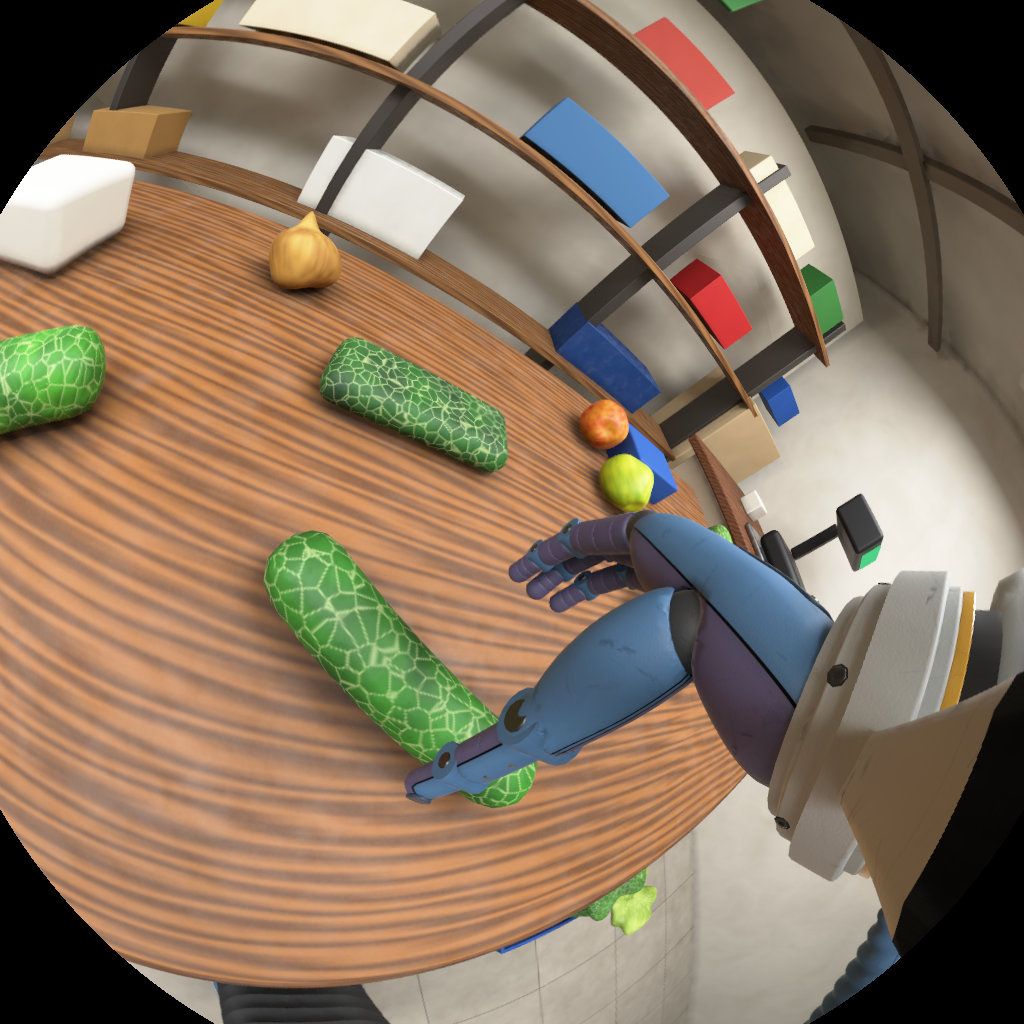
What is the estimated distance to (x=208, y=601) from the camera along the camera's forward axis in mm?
193

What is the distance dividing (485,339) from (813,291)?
1.647 m

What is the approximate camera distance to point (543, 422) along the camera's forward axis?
0.675m

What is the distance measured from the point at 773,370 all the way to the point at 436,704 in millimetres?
2100

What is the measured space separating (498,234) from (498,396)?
1.299 meters

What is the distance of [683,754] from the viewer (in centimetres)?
46.7

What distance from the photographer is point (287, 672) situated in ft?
0.697

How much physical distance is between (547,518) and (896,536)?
7.463 ft

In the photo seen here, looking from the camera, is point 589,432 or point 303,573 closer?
point 303,573

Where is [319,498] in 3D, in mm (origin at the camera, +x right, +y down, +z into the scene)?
(-181, -13, 302)

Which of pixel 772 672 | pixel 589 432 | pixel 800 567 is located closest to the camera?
pixel 772 672

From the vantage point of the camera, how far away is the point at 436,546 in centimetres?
36.9

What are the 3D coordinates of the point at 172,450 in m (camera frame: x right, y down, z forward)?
(-0.300, -0.054, 0.210)

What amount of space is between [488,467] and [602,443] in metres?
0.360

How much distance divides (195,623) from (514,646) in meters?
0.309

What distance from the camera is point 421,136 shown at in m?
0.863

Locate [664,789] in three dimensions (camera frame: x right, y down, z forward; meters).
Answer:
(0.235, 0.427, 0.397)

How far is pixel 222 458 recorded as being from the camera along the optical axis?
24.6 centimetres

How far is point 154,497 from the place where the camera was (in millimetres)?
186

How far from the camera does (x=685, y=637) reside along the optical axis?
7.3 cm

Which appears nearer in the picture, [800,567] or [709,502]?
[709,502]

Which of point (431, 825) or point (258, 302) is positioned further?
point (258, 302)

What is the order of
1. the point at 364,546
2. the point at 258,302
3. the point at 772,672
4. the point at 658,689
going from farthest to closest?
the point at 258,302 → the point at 364,546 → the point at 658,689 → the point at 772,672
